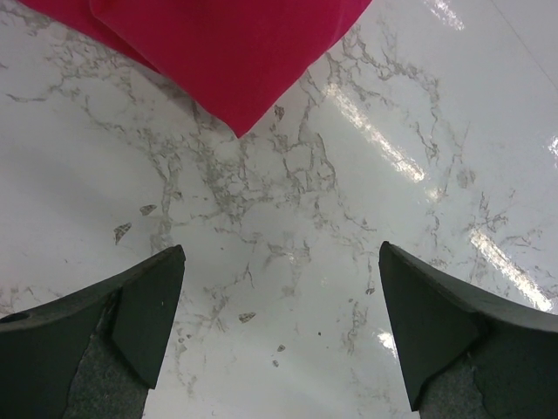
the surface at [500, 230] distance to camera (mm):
231
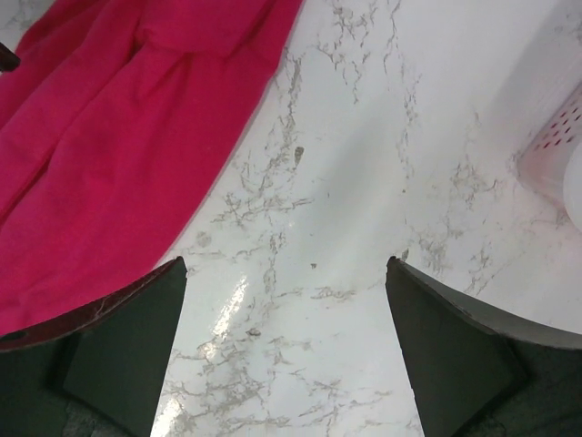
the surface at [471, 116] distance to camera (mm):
291
